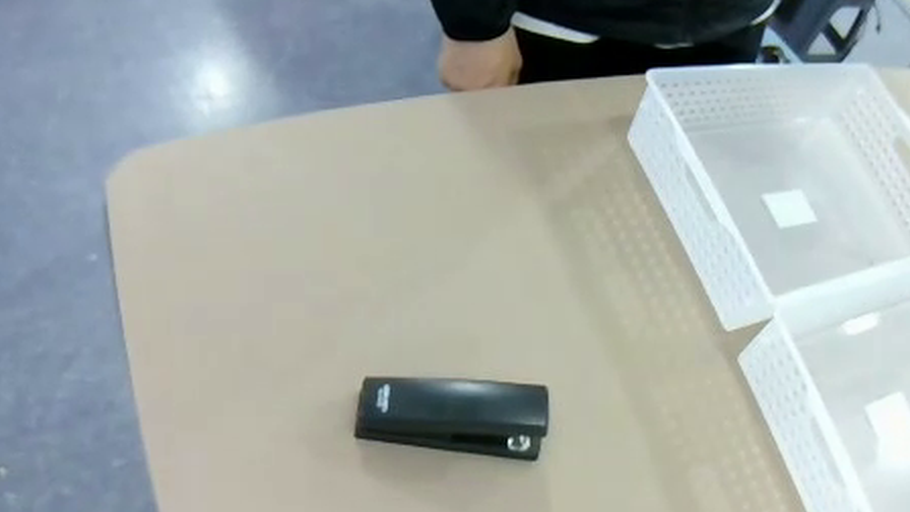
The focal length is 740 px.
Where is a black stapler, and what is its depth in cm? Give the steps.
Pixel: (447, 415)
Edge pixels: (358, 403), (548, 424)
Size in pixels = √((548 - 358)² + (424 - 403)²) = 191 px
Physical size ≈ 11.3 cm
Distance = focal length × physical size / size in pixels = 740 × 11.3 / 191 = 43.8 cm
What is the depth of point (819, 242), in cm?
62.6
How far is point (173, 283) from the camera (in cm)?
46.6
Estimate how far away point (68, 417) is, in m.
1.24
